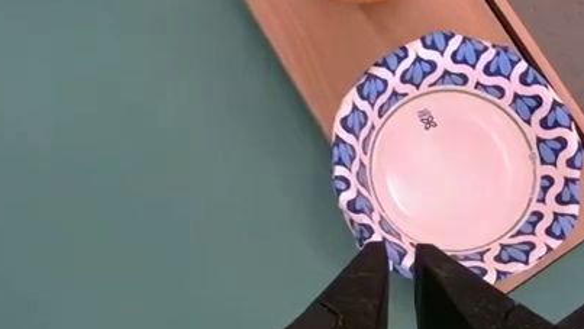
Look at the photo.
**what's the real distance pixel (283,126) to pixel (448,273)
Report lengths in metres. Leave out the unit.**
0.375

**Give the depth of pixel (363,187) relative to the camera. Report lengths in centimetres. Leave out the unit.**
33.3

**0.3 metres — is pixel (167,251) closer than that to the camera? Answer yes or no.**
No

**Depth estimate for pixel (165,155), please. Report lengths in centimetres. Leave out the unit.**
44.7

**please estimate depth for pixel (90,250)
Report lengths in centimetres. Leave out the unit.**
43.1

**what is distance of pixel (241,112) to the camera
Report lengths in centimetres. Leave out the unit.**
45.5

